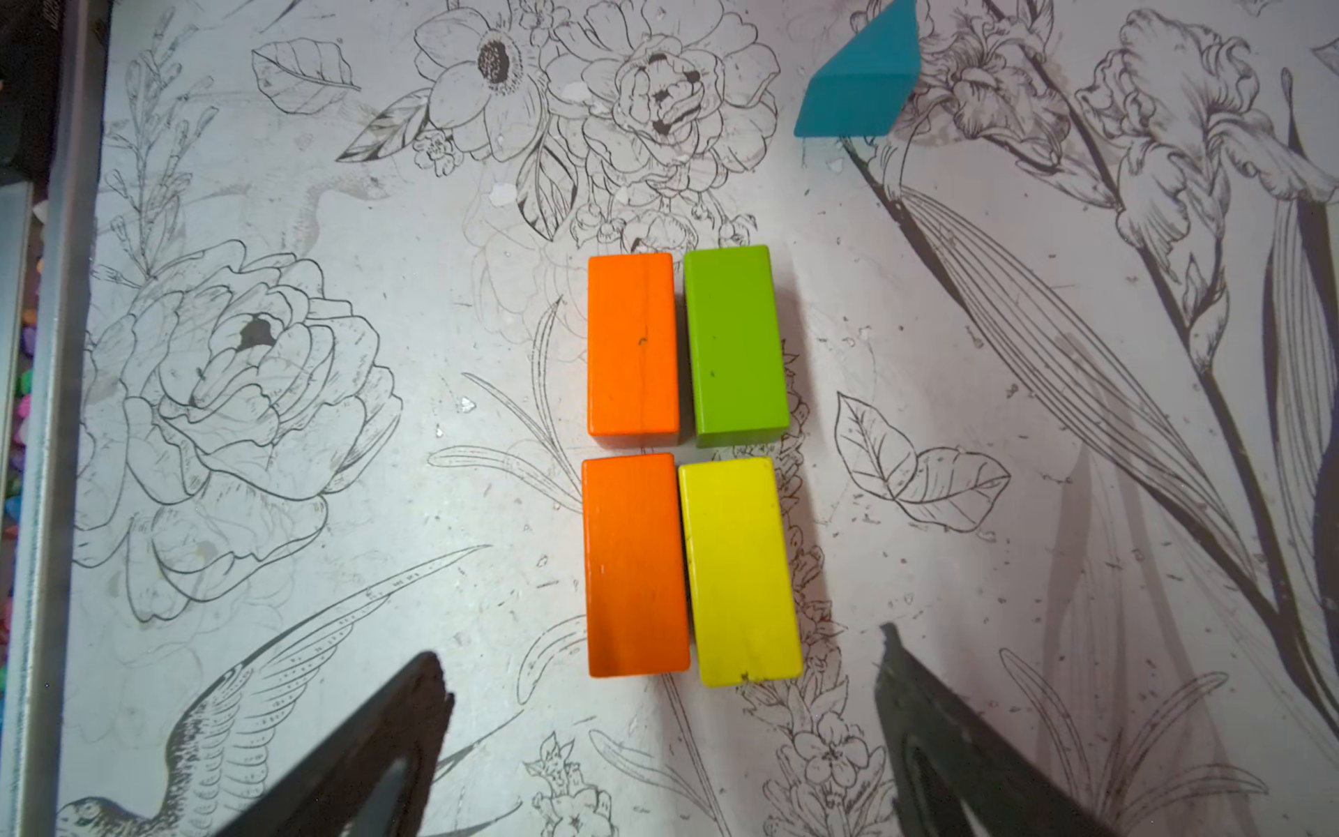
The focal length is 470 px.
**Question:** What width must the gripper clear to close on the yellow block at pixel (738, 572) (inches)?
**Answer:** Approx. 1.2 in.

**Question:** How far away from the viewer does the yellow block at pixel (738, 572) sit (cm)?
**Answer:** Approx. 14.1 cm.

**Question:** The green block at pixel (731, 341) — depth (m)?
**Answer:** Approx. 0.156 m.

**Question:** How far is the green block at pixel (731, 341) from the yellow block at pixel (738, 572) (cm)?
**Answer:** Approx. 6.8 cm.

